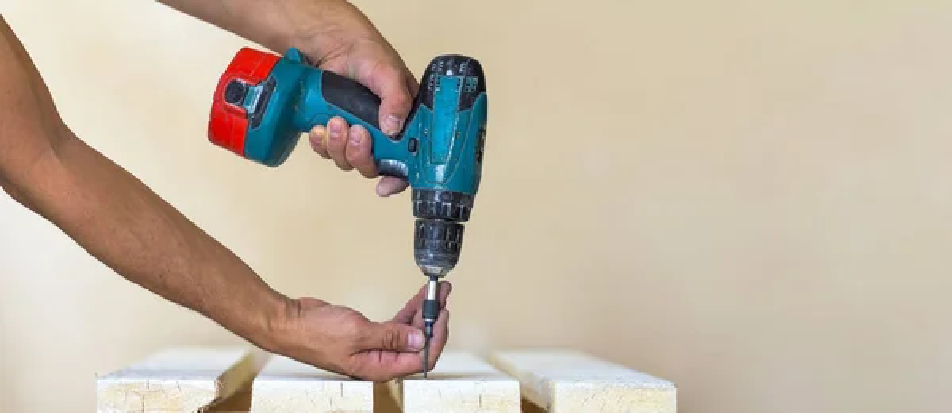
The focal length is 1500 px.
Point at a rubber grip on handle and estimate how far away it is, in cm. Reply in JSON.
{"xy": [351, 97], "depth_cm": 136.5}
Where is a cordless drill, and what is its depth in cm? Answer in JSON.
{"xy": [408, 156], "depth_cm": 133.8}
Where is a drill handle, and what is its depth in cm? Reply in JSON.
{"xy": [354, 111], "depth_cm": 136.2}
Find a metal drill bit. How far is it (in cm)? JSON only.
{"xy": [430, 316], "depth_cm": 127.6}
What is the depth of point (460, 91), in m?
1.292
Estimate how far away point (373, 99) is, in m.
1.368
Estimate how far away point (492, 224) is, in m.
1.786
